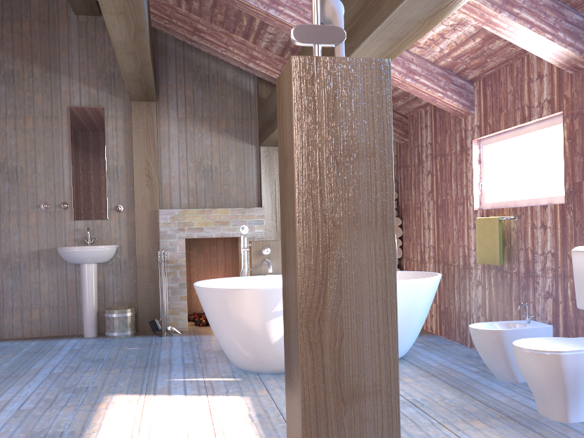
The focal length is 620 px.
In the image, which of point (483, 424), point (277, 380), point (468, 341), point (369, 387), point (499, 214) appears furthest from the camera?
point (468, 341)

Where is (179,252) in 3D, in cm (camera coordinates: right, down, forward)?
(-120, 36, 664)

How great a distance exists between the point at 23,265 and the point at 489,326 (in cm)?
477

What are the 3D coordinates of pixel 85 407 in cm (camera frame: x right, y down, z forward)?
(-126, 115, 380)

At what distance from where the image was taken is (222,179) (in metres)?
6.95

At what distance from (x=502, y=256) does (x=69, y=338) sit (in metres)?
4.38

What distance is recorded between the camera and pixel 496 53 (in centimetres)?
444

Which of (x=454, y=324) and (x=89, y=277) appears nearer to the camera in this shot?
(x=454, y=324)

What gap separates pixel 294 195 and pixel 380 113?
0.30m

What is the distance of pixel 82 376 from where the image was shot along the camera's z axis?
4.64m

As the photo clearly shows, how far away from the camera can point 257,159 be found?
703 cm

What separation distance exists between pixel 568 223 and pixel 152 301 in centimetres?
439

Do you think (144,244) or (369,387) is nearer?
(369,387)

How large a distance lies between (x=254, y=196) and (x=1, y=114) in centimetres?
274

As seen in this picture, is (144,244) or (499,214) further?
(144,244)

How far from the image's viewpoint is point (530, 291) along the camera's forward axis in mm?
4284

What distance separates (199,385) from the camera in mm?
4258

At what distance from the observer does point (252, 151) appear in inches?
276

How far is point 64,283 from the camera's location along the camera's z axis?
6.62m

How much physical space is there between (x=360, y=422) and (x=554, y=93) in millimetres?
3147

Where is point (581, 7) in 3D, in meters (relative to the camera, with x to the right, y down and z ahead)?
(1.64, -1.20, 3.50)

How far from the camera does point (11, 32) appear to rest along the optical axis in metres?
6.58

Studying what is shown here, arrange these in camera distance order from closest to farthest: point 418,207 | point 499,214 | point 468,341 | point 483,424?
point 483,424, point 499,214, point 468,341, point 418,207
